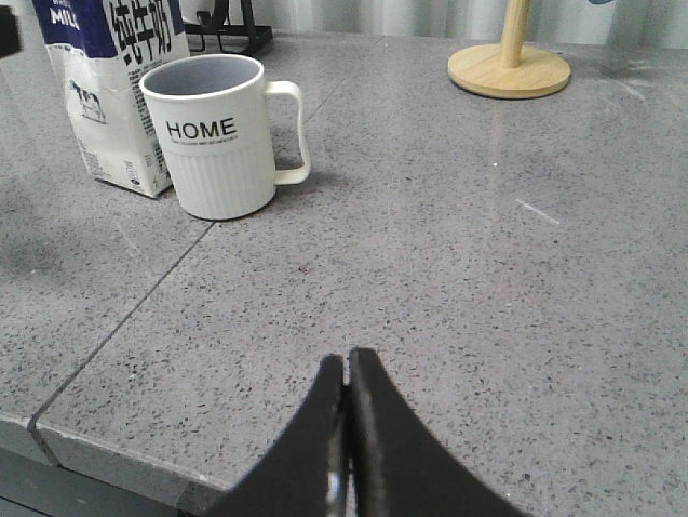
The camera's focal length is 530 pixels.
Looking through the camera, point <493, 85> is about 0.534 m away.
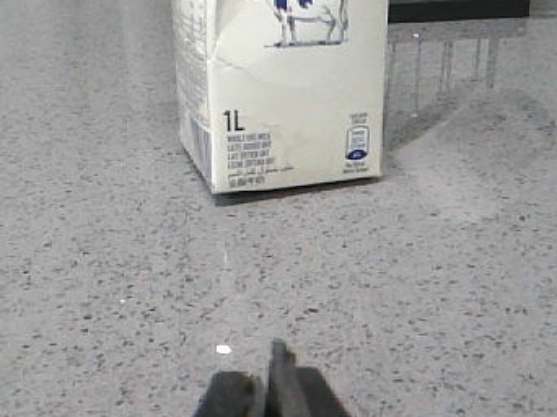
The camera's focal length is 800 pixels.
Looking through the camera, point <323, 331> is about 0.245 m away.
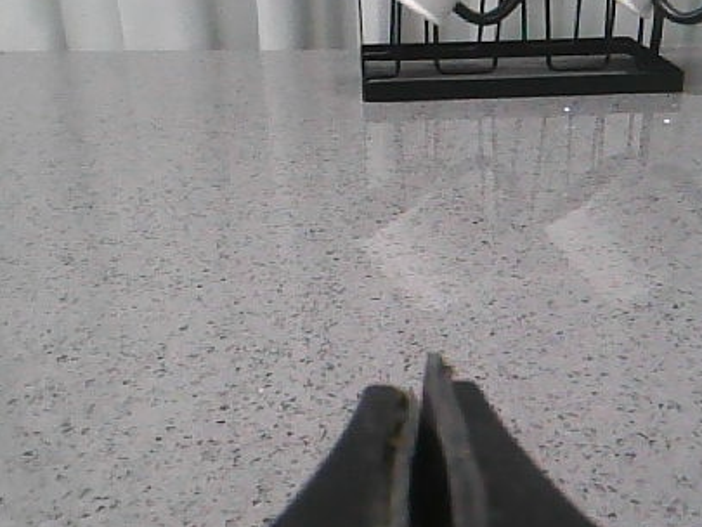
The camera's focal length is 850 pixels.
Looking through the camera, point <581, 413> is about 0.253 m away.
